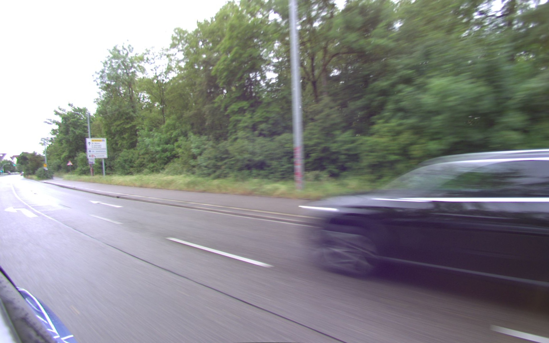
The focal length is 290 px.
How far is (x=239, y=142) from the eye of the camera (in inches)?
761

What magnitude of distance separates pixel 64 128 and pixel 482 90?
8164 centimetres

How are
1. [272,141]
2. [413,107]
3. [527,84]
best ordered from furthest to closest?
[272,141], [413,107], [527,84]

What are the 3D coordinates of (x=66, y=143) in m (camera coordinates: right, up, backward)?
(-48.55, 6.35, -67.95)

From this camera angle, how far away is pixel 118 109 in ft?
114

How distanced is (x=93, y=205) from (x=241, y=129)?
31.2 feet

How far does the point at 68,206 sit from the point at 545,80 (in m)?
19.2

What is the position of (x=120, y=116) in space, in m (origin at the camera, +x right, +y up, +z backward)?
(-21.17, 7.38, -40.30)

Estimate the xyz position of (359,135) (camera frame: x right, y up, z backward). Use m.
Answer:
(4.45, 1.68, -14.20)

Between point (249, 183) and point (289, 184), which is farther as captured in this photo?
point (249, 183)

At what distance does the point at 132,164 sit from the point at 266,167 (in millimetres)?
20619

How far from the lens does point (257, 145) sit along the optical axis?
1539cm

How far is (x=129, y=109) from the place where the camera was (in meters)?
37.0

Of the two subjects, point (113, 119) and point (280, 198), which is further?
point (113, 119)

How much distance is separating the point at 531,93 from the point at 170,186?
18361 millimetres

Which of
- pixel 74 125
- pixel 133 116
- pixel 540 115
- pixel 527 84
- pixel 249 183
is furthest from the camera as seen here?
pixel 74 125

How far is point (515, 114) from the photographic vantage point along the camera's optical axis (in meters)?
8.99

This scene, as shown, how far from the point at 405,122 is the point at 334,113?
10.4 ft

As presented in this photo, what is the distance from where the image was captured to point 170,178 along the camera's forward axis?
768 inches

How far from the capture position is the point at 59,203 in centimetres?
1571

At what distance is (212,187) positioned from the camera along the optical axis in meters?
15.8

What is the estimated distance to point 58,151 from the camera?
7783 cm

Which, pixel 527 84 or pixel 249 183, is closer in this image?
pixel 527 84
